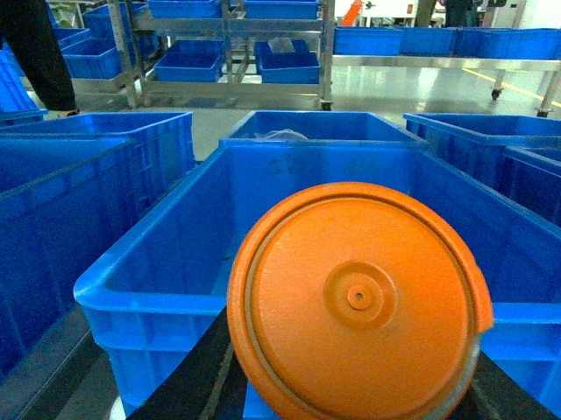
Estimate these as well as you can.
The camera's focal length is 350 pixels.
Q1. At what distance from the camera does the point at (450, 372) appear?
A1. 6.1 centimeters

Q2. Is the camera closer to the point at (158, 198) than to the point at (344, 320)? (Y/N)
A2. N

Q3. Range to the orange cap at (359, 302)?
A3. 6.4 centimeters

